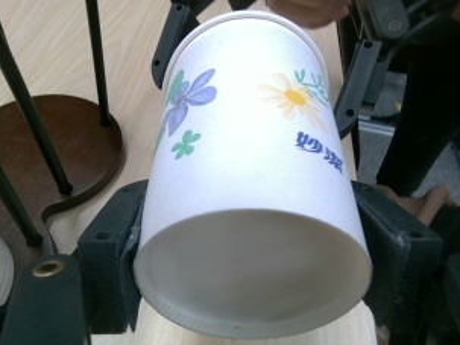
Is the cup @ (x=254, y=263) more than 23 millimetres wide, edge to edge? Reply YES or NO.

YES.

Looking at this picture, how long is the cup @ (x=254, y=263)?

About 8.7 centimetres.

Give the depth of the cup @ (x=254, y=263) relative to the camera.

About 6.7 centimetres.

